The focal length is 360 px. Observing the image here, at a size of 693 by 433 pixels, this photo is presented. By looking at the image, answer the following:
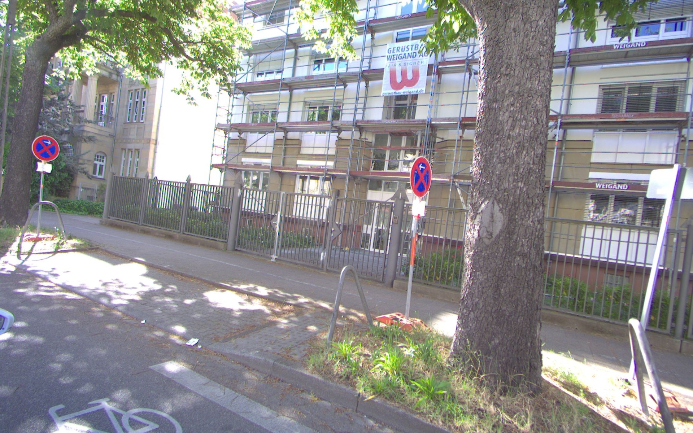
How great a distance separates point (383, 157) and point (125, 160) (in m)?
19.0

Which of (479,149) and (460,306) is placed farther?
(460,306)

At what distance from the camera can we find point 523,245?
10.3 ft

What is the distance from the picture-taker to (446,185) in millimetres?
13763

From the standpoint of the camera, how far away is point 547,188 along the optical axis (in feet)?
10.00

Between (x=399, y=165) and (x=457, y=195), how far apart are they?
3034 millimetres

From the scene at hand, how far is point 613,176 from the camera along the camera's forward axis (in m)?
11.3

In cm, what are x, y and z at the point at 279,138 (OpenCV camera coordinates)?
(-349, -428, 1802)

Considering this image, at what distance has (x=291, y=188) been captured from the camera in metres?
17.6

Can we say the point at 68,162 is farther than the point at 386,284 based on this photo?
Yes

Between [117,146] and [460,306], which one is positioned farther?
[117,146]

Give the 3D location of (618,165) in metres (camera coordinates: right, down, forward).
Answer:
(8.52, -1.83, 11.21)

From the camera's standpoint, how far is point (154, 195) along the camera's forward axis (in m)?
13.3

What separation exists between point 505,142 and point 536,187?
0.48 m

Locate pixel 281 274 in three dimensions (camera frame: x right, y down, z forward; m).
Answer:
(-1.59, 1.11, 8.53)

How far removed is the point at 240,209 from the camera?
11073mm

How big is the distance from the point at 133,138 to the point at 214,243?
1790 centimetres

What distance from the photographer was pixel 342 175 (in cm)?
1521

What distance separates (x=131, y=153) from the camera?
81.9ft

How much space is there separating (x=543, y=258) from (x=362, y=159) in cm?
1321

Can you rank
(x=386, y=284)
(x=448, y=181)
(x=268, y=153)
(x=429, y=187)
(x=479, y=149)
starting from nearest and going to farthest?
(x=479, y=149) → (x=429, y=187) → (x=386, y=284) → (x=448, y=181) → (x=268, y=153)

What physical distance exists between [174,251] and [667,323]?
36.9ft

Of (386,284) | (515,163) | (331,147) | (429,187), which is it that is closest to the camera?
(515,163)
